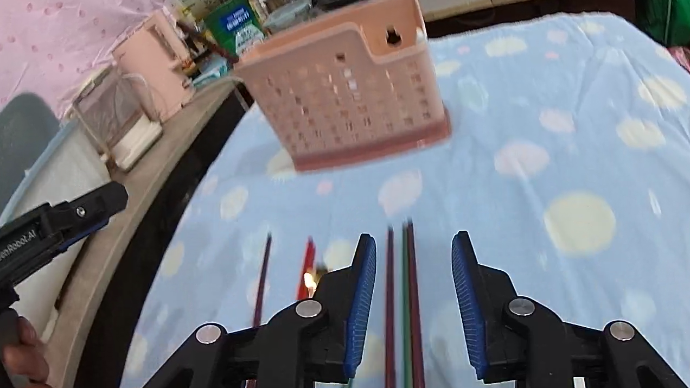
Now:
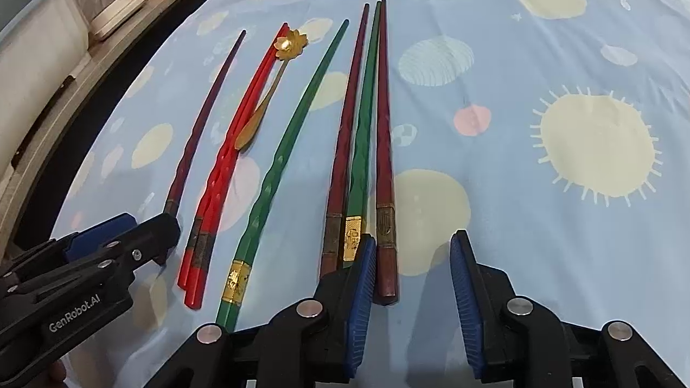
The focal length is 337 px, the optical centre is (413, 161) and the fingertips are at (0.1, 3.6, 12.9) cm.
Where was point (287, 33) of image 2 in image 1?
[314, 265]
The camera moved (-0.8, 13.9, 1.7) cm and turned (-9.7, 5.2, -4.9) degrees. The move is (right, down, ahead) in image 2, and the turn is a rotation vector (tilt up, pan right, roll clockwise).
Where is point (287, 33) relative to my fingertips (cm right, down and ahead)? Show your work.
Same point in image 1: (314, 265)
Lens distortion: too large to triangulate
Estimated depth ~ 24.4 cm
Right of the camera ~ -10.2 cm
Down from the camera ~ -10.3 cm
From the fingertips = (right, down, depth) - fingertips = (-10.2, -10.3, 24.4) - (0.1, 3.6, 12.9) = (-10.3, -13.9, 11.5) cm
Would the fingertips close on that exact spot? no
